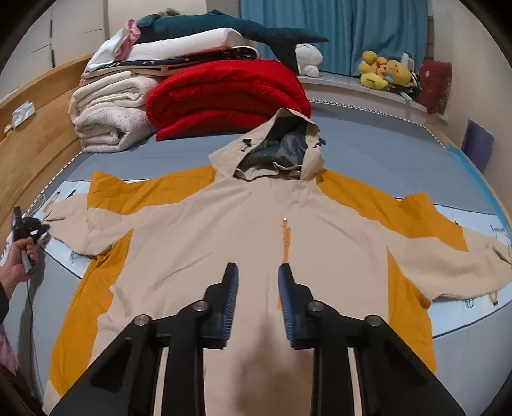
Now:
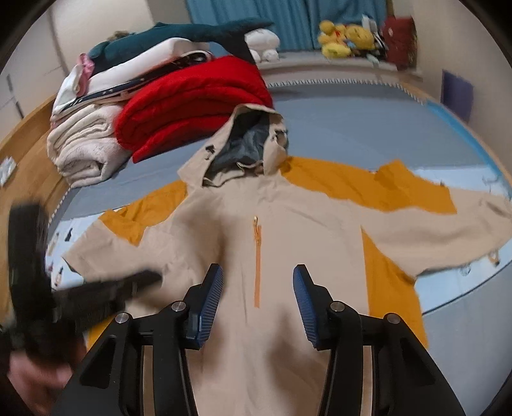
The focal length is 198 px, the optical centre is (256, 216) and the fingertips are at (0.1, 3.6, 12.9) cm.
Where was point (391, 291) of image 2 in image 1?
[409, 312]
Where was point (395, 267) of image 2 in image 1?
[414, 289]
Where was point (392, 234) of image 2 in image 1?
[414, 259]
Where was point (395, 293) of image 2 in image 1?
[412, 313]
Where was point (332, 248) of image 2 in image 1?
[359, 262]
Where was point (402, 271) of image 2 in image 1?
[421, 293]
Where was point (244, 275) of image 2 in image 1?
[269, 275]
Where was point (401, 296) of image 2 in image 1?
[417, 317]
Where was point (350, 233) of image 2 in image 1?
[376, 251]
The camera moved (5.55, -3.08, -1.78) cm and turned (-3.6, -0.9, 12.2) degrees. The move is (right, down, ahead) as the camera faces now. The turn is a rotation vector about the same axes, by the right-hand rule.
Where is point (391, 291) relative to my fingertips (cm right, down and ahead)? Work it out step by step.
Match in image 1: (409, 312)
Lens distortion: too large to triangulate
Estimated depth ≈ 21.5 cm
Right of the camera ≈ 19.0 cm
Down from the camera ≈ 10.6 cm
Offset = (right, down, depth) - fingertips = (19.0, 10.6, 21.5) - (0.1, 3.6, 12.9) = (18.9, 7.0, 8.6) cm
Between the fingers? no
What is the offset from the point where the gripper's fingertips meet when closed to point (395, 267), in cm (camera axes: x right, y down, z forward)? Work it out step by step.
Match in image 1: (414, 289)
Lens distortion: too large to triangulate
Estimated depth ≈ 23.2 cm
Right of the camera ≈ 20.6 cm
Down from the camera ≈ 7.5 cm
Offset = (right, down, depth) - fingertips = (20.6, 7.5, 23.2) - (0.1, 3.6, 12.9) = (20.5, 3.9, 10.3) cm
Between the fingers? no
